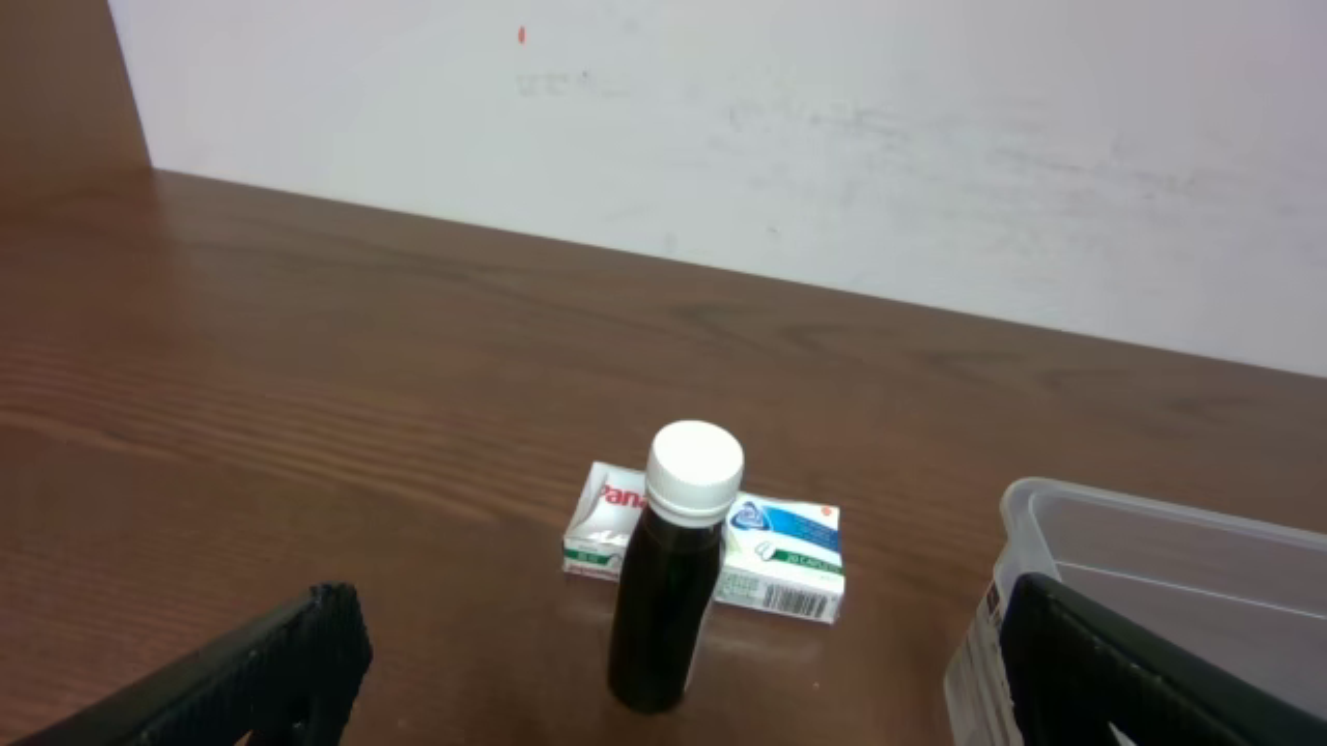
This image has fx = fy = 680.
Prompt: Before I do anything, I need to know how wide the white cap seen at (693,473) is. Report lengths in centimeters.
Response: 2.9 cm or so.

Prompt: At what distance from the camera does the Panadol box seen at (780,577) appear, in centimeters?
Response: Around 28.0 cm.

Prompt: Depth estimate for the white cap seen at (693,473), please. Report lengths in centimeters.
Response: Somewhere near 20.4 cm.

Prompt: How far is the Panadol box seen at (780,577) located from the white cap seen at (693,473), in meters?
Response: Just about 0.101 m.

